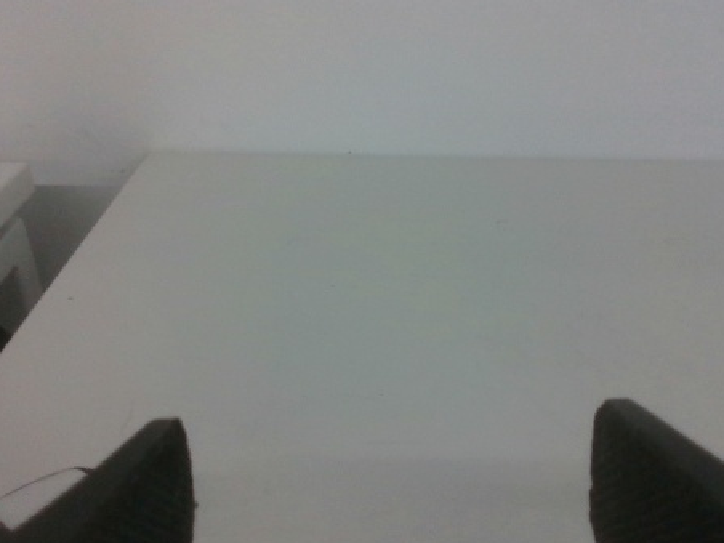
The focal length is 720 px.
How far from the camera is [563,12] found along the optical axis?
58.5cm

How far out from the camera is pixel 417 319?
0.429 metres

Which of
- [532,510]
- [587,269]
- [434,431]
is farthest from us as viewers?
[587,269]

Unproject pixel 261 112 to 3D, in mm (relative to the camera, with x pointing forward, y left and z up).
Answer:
(635, 87, 138)

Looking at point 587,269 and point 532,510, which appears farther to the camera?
point 587,269

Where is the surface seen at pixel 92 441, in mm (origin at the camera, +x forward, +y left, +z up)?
(338, 124, -78)

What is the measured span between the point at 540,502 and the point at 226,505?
0.133 meters

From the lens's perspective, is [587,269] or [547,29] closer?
[587,269]

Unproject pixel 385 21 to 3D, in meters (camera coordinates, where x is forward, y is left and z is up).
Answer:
(0.593, -0.019, 0.203)

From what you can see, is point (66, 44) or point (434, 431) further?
point (66, 44)

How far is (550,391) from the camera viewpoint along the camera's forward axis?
0.372 meters

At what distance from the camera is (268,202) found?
0.578 m

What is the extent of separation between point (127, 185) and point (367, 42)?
0.231 meters

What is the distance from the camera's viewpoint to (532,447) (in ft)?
1.106

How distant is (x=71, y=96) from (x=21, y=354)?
318mm

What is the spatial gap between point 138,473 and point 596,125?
0.599 m

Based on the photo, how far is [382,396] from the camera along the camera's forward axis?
36.7 centimetres

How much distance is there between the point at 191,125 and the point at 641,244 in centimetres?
38.8

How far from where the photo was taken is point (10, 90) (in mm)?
634

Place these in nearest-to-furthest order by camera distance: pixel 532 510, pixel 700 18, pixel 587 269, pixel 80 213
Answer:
1. pixel 532 510
2. pixel 587 269
3. pixel 700 18
4. pixel 80 213

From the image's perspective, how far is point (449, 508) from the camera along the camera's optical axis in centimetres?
30.5

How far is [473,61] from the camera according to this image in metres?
0.606

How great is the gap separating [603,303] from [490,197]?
168 millimetres
